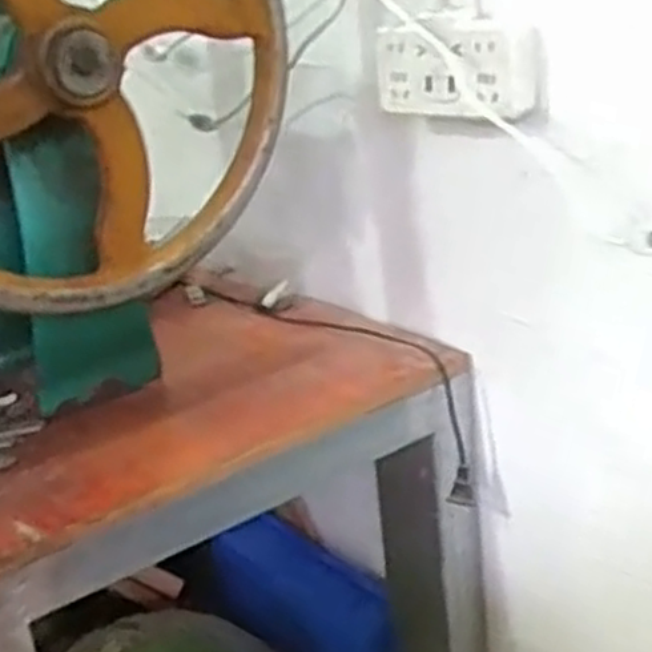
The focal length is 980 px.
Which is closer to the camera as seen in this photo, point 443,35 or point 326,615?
point 443,35

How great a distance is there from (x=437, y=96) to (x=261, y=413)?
1.020 feet

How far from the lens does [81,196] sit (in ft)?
2.666

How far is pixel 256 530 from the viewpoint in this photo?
4.253 ft

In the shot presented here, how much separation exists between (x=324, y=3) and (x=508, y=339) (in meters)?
0.361

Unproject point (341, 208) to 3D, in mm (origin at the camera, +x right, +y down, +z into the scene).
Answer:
(16, -124, 1025)

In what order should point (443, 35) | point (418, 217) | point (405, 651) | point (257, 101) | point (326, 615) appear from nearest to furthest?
1. point (443, 35)
2. point (257, 101)
3. point (418, 217)
4. point (405, 651)
5. point (326, 615)

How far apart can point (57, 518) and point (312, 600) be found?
0.567 metres

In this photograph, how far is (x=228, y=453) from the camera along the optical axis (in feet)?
2.621

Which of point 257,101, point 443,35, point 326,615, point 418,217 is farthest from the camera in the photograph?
point 326,615

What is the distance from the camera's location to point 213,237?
0.858 m

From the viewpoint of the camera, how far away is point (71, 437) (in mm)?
851

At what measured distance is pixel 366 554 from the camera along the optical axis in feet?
3.886

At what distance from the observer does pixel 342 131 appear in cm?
100.9

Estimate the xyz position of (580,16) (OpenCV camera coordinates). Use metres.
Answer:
(0.191, -0.232, 0.740)

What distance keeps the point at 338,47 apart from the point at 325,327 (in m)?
0.288

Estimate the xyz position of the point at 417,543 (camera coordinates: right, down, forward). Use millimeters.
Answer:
(93, 224, 1014)

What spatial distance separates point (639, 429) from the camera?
81.1 cm

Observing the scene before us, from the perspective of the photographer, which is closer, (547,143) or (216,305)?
(547,143)

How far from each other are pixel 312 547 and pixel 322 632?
0.351 feet

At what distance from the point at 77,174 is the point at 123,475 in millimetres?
251

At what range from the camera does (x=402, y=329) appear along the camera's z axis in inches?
39.71

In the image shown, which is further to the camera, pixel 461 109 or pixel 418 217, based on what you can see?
pixel 418 217
